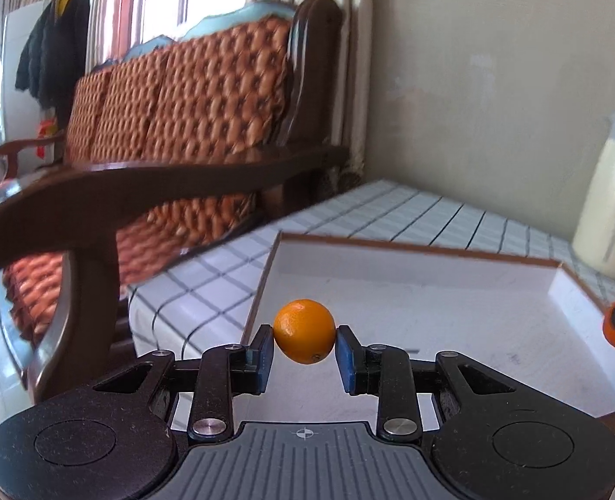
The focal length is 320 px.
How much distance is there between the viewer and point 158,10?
1176 mm

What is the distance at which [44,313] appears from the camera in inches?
13.94

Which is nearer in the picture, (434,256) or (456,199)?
(434,256)

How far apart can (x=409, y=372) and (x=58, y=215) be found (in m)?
0.318

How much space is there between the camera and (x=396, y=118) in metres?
0.654

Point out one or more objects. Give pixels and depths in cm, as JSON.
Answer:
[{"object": "tray", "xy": [436, 298], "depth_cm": 30.0}]

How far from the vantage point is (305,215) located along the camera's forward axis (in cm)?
47.4

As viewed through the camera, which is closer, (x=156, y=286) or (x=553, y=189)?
(x=156, y=286)

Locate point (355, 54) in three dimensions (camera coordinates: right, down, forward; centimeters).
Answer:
(10.5, -41.9, 60.1)

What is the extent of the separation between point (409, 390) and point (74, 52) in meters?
2.254

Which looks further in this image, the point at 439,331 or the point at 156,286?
the point at 156,286

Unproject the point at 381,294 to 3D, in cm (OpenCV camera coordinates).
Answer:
(7.0, 4.2, 30.1)

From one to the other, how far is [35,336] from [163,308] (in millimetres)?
266

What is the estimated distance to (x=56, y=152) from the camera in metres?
1.516

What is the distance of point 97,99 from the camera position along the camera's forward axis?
3.581 feet

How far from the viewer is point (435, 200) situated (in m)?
0.599

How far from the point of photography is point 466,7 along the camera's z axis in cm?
46.3

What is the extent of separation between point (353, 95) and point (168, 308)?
0.584 m
